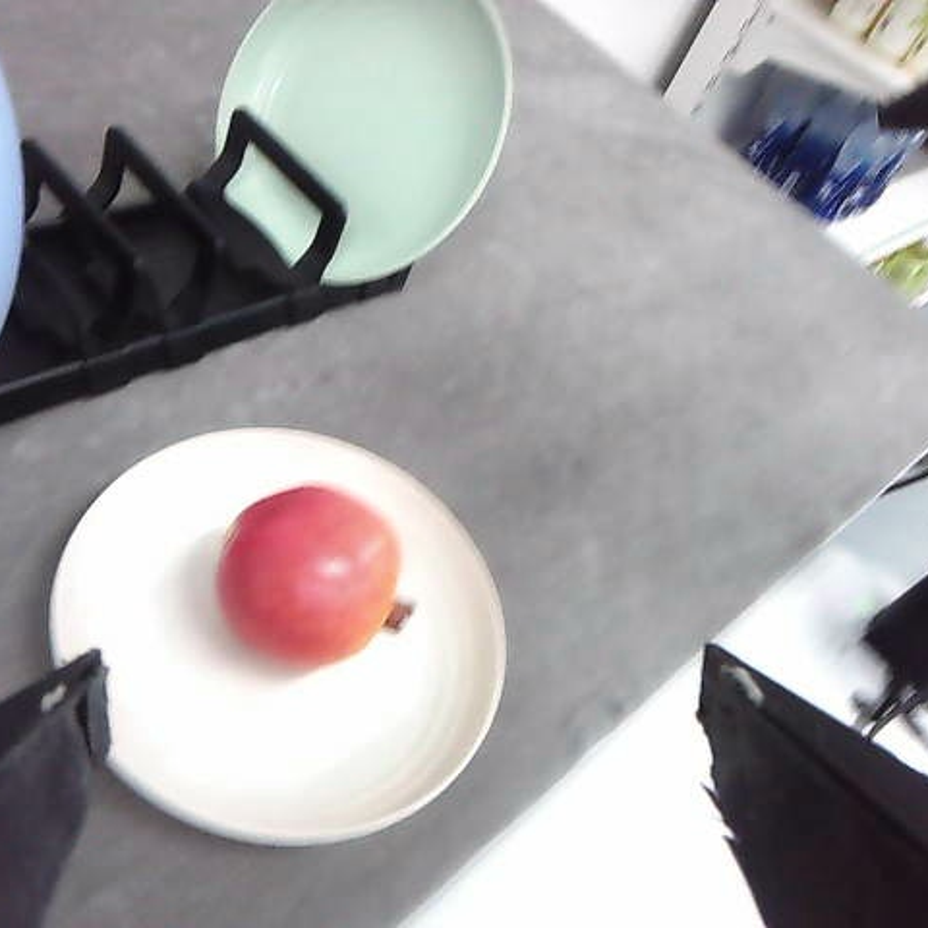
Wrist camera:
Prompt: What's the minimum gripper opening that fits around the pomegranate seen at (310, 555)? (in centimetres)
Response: Approx. 8.3 centimetres.

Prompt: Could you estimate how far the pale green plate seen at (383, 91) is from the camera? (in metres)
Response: Approx. 0.563 metres.

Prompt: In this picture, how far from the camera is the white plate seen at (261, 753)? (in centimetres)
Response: Approx. 37.4 centimetres.

